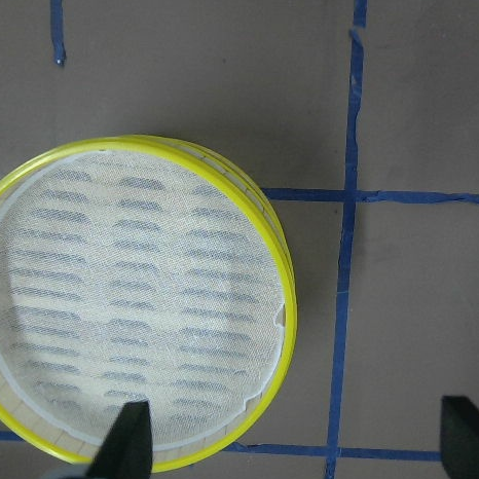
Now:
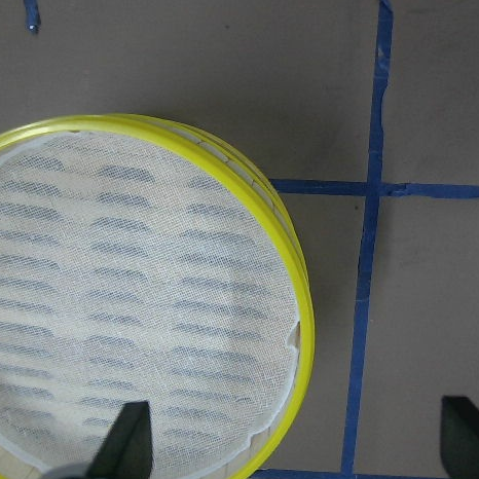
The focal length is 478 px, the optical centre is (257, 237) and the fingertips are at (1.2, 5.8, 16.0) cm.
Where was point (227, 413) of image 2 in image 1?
[226, 384]
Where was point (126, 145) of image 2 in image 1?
[143, 160]
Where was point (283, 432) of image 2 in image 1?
[272, 394]
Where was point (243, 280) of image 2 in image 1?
[238, 270]
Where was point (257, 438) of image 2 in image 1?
[251, 402]
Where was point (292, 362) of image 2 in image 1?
[279, 338]
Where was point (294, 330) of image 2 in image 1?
[280, 311]
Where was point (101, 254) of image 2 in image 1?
[121, 250]
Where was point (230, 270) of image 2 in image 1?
[228, 263]
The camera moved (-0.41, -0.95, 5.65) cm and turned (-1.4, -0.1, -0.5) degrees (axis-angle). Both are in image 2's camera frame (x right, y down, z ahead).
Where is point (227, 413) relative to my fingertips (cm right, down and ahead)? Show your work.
Match in image 1: (226, 384)
Lens distortion: small
Corrected for the turn = (226, 384) rotated by (1.4, 0.1, 0.5) degrees = (226, 371)
Disparity in y = 371 - 413 = -42 px
Pixels from centre = 371 - 237 = 134 px
Depth = (focal length * move down - pixels from centre * move ahead) / disparity = (478 * (-0.95) - 134 * 5.65) / (-42) = (-454.1 - 757.1) / (-42) = -1211.2 / (-42) = 28.8 cm
Right of the camera = (x - centre x) * depth / focal length = (227 - 257) * 28.8 / 478 = -1.8 cm
Down from the camera = (y - centre y) * depth / focal length = (413 - 237) * 28.8 / 478 = 10.6 cm
Offset = (right, down, depth) - fingertips = (-1.8, 10.6, 28.8) - (1.2, 5.8, 16.0) = (-3.0, 4.8, 12.8) cm
Is that point where the fingertips would close? no
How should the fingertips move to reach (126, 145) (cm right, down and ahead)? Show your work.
Match in image 1: (143, 160)
Lens distortion: small
Corrected for the turn = (143, 160) rotated by (1.4, 0.1, 0.5) degrees = (144, 147)
Disparity in x = 144 - 126 = 18 px
Pixels from centre = 144 - 257 = -113 px
Depth = (focal length * move right - pixels from centre * move ahead) / disparity = (478 * (-0.41) - (-113) * 5.65) / 18 = (-195.98 - (-638.45)) / 18 = 442.47 / 18 = 24.6 cm
Right of the camera = (x - centre x) * depth / focal length = (126 - 257) * 24.6 / 478 = -6.7 cm
Down from the camera = (y - centre y) * depth / focal length = (145 - 237) * 24.6 / 478 = -4.7 cm
Offset = (right, down, depth) - fingertips = (-6.7, -4.7, 24.6) - (1.2, 5.8, 16.0) = (-7.9, -10.5, 8.6) cm
Is that point where the fingertips would close? no
